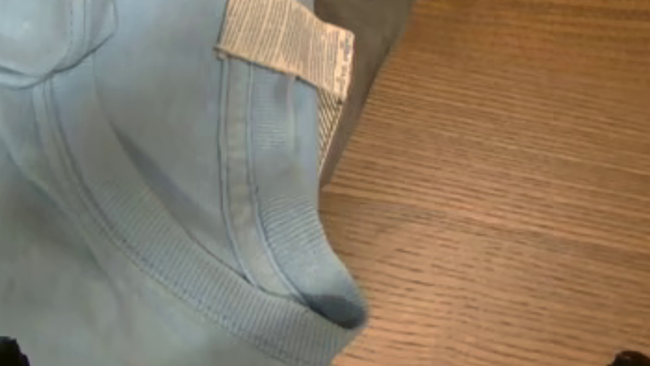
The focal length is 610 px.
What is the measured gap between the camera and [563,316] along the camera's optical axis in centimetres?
32.1

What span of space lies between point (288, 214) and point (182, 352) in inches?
2.07

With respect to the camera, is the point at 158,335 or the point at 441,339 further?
the point at 441,339

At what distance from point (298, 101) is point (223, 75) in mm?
25

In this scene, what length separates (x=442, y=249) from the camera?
0.319m

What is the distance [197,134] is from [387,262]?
161 mm

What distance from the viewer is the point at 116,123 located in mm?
183

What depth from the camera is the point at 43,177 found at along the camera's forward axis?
0.179 meters

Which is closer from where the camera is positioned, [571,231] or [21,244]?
[21,244]

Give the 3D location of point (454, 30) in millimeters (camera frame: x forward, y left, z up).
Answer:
(329, -71, 84)

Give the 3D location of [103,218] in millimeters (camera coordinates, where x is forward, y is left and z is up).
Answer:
(178, 66, -10)

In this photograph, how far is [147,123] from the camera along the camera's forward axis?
18.3cm

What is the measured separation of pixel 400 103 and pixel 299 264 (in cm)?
16.7

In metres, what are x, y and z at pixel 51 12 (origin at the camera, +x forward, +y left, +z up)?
(0.182, 0.085, 0.053)

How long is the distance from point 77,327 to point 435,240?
19.0 centimetres

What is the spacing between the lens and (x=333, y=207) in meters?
0.317

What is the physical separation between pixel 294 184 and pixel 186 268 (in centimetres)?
4.0

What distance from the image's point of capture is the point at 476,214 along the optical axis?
322 millimetres

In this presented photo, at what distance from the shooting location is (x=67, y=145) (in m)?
0.180

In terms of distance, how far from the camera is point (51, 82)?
7.19 inches

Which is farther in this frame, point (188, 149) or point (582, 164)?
point (582, 164)
